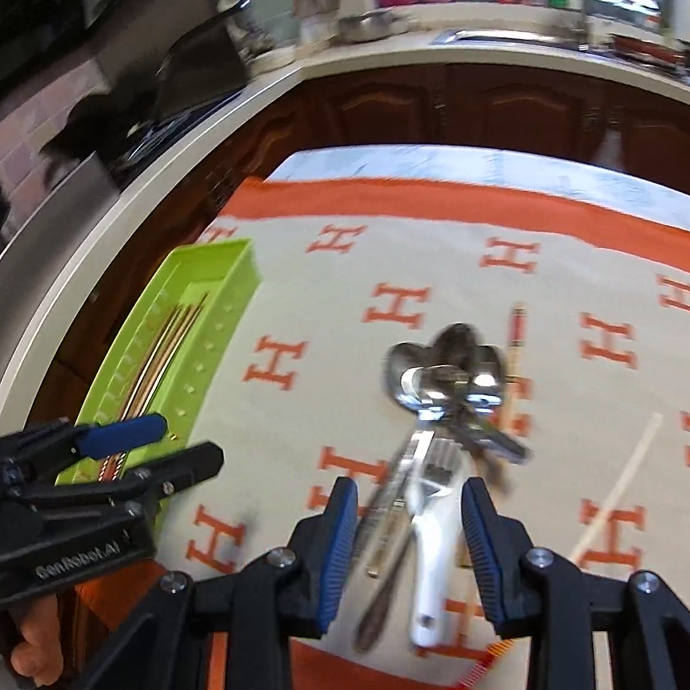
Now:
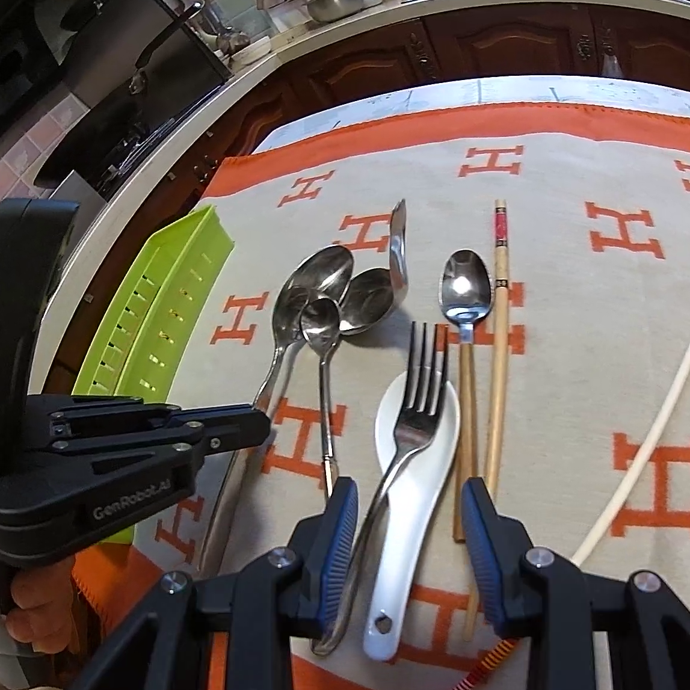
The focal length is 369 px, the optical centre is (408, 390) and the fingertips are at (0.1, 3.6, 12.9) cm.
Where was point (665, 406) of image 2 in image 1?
[620, 482]
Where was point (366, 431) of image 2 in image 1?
[399, 481]
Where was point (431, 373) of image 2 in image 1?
[452, 444]
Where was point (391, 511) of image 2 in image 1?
[419, 544]
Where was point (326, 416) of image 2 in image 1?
[368, 467]
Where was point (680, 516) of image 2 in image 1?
[625, 557]
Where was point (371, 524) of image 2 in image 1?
[403, 554]
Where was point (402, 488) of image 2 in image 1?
[428, 525]
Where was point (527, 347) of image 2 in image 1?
[528, 432]
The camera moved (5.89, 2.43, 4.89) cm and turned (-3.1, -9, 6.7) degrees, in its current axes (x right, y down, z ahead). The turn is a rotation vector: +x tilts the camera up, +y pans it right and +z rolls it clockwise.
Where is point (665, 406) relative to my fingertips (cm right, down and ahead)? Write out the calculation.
Match in image 1: (620, 482)
Lens distortion: too large to triangulate
Depth ≈ 13.4 cm
Right of the camera ≈ 11.4 cm
Down from the camera ≈ 0.7 cm
From the fingertips = (right, down, depth) - fingertips = (11.4, 0.7, 13.4) - (0.1, 3.6, 12.9) = (11.3, -2.9, 0.5) cm
Between the fingers? no
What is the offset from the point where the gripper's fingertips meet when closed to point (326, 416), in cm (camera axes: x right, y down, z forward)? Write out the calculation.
Match in image 1: (368, 467)
Lens distortion: small
With the camera's turn undone = (368, 467) rotated by (3.1, 9, -6.7) degrees = (434, 447)
Shift in x = 434 - 326 = 108 px
Pixels from centre = 434 - 408 = 26 px
Depth = (focal length · move right - pixels from centre · move ahead) / shift = (369 · 5.89 - 26 · 4.89) / 108 = (2173.41 - 127.14) / 108 = 2046.27 / 108 = 18.9 cm
Right of the camera = (x - centre x) · depth / focal length = (326 - 408) · 18.9 / 369 = -4.2 cm
Down from the camera = (y - centre y) · depth / focal length = (416 - 390) · 18.9 / 369 = 1.3 cm
From the fingertips = (right, down, depth) - fingertips = (-4.2, 1.3, 18.9) - (0.1, 3.6, 12.9) = (-4.3, -2.3, 6.0) cm
Between the fingers? no
